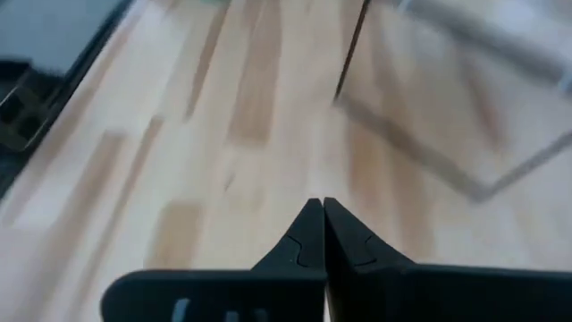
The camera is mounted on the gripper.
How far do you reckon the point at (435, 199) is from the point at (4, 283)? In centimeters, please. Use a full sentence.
The estimated distance from the point at (4, 283) to the point at (435, 199) is 38.8 centimeters.
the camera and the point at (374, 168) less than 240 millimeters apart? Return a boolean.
False
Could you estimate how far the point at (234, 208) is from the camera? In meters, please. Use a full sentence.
From the viewpoint of this photo, the point at (234, 208) is 0.277 meters away.
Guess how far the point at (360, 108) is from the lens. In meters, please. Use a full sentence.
The point at (360, 108) is at a depth of 0.362 meters.
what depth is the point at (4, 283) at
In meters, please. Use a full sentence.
The point at (4, 283) sits 0.226 meters from the camera.
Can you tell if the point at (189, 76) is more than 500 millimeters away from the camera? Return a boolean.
False
